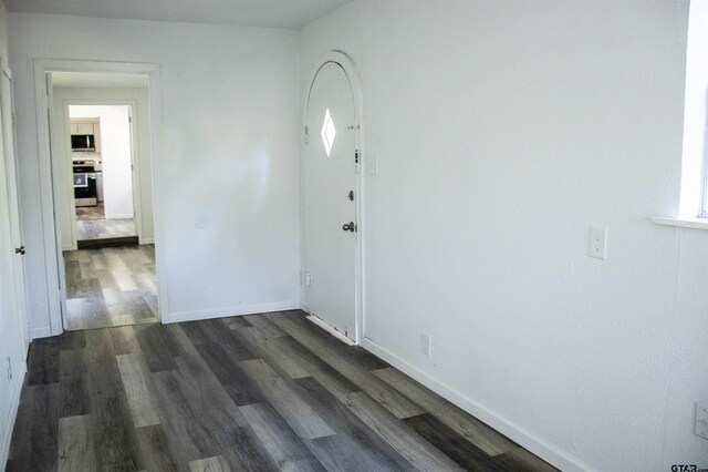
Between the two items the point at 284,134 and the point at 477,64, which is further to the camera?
the point at 284,134

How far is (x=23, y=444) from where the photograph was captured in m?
3.07

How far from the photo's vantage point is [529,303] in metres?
2.91

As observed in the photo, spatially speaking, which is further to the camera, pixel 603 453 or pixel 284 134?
pixel 284 134

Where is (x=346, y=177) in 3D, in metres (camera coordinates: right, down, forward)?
(-0.05, -0.42, 4.61)

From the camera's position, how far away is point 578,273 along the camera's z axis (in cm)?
261

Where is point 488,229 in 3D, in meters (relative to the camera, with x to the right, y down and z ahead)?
(0.67, -0.03, 3.15)

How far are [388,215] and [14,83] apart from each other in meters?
2.94

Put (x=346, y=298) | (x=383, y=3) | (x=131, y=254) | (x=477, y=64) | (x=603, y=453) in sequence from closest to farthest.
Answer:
(x=603, y=453) → (x=477, y=64) → (x=383, y=3) → (x=346, y=298) → (x=131, y=254)

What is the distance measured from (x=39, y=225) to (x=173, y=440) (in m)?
2.52

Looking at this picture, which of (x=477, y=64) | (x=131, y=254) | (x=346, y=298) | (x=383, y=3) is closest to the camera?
(x=477, y=64)

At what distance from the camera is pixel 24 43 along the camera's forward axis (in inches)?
183

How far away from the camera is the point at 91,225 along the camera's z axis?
11.9 metres

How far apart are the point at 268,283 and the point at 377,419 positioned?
251cm

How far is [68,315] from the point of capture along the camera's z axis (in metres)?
5.61

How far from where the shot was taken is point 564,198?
265cm

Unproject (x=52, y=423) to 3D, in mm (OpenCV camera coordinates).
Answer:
(-1578, 981, 3314)

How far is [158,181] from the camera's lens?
5125 mm

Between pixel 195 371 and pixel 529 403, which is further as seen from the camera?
pixel 195 371

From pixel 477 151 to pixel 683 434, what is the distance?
1.58 meters

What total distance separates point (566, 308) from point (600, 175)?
0.59 m

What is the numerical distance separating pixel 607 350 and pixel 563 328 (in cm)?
25

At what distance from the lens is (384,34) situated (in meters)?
4.02
